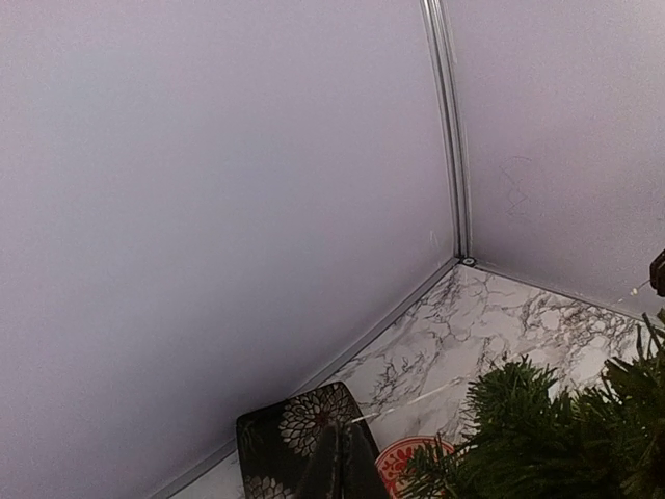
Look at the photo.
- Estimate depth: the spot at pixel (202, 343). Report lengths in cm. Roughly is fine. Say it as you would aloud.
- Forty-five centimetres.
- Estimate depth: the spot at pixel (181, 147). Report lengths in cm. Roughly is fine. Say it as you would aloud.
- Thirty-seven centimetres.
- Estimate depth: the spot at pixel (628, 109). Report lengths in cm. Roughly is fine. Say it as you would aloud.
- Forty-one centimetres.
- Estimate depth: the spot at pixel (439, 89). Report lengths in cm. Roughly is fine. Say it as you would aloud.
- Sixty-five centimetres.
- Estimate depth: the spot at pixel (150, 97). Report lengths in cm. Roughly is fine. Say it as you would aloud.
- Thirty-three centimetres.
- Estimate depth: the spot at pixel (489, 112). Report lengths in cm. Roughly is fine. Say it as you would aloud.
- Sixty-two centimetres.
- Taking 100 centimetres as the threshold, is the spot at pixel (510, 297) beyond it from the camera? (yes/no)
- No.
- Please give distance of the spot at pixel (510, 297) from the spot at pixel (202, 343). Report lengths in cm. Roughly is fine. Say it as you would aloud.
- Fifty-seven centimetres.
